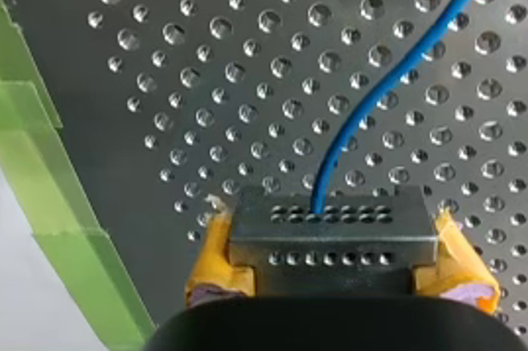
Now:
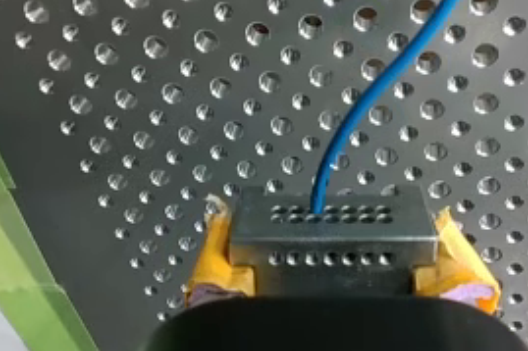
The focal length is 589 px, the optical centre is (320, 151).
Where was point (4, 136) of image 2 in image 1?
[53, 73]
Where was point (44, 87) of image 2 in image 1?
[93, 22]
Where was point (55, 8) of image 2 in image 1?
out of view
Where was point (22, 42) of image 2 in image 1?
out of view
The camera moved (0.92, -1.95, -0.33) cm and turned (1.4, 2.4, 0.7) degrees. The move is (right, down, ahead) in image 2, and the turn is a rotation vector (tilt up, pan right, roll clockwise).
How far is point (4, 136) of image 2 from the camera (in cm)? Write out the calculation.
Match in image 1: (53, 73)
Lens distortion: small
With the camera's turn undone = (53, 73) rotated by (-1.4, -2.4, -0.7) degrees = (23, 90)
Parallax in y = 90 − 136 = -46 px
Pixels from centre = 90 − 151 = -61 px
Depth = (focal length × move down − pixels from centre × move ahead) ÷ parallax = (589 × (-1.95) − (-61) × (-0.33)) ÷ (-46) = (-1148.55 − 20.13) ÷ (-46) = -1168.68 ÷ (-46) = 25.4 cm
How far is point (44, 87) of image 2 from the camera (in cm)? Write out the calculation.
Match in image 1: (93, 22)
Lens distortion: small
With the camera's turn undone = (93, 22) rotated by (-1.4, -2.4, -0.7) degrees = (64, 38)
Parallax in y = 38 − 87 = -49 px
Pixels from centre = 38 − 151 = -113 px
Depth = (focal length × move down − pixels from centre × move ahead) ÷ parallax = (589 × (-1.95) − (-113) × (-0.33)) ÷ (-49) = (-1148.55 − 37.29) ÷ (-49) = -1185.84 ÷ (-49) = 24.2 cm
